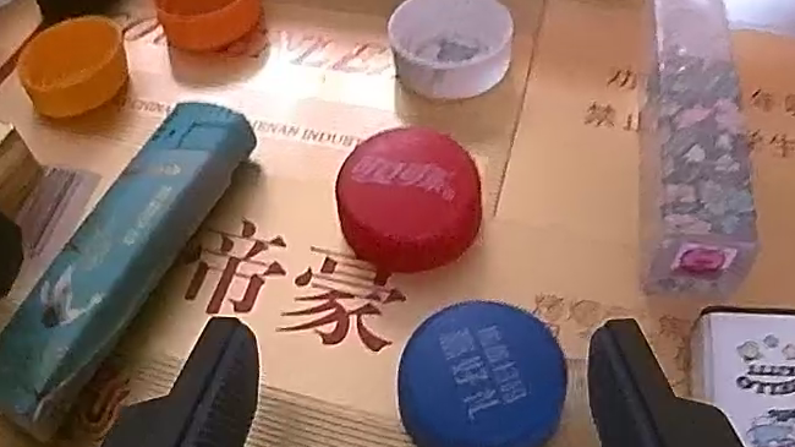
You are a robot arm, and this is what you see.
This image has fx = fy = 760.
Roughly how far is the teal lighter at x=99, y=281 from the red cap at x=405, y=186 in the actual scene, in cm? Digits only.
6.4

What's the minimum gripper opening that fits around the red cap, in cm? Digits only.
2.8

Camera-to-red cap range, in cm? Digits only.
14.8

